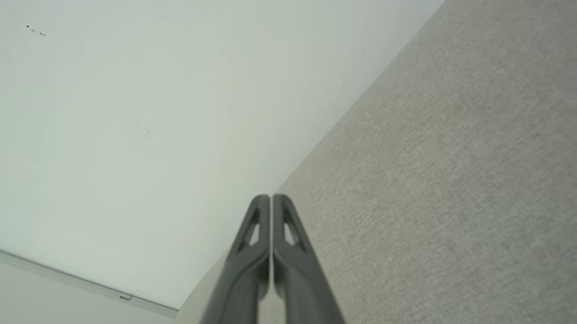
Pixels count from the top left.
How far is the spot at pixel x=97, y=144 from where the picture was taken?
approximately 691 millimeters
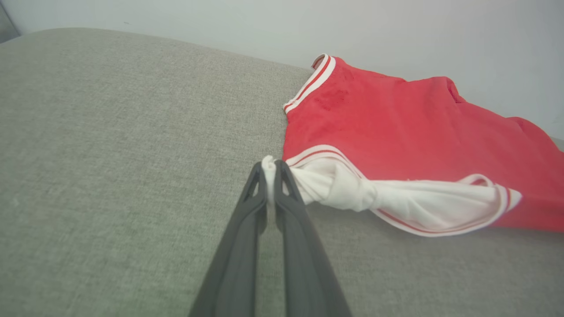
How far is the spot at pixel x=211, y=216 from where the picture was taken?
approximately 133 millimeters
